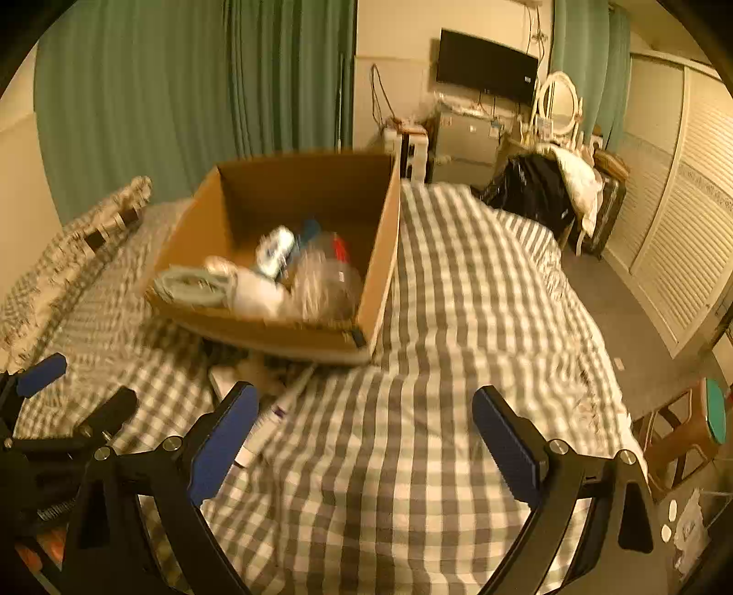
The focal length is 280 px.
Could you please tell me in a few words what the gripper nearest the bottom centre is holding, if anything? Nothing; its jaws are open.
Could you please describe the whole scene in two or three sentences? An open cardboard box with assorted items inside sits on a bed covered in checkered fabric, with black gripper fingers with blue pads in the foreground. Green curtains hang at the back, near a wall-mounted screen, a small grey fridge-like cabinet and an oval mirror. On the right are white louvred doors and a brown stool with a green top.
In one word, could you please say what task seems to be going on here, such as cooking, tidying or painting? Tidying
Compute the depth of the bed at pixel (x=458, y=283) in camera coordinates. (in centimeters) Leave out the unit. 26.6
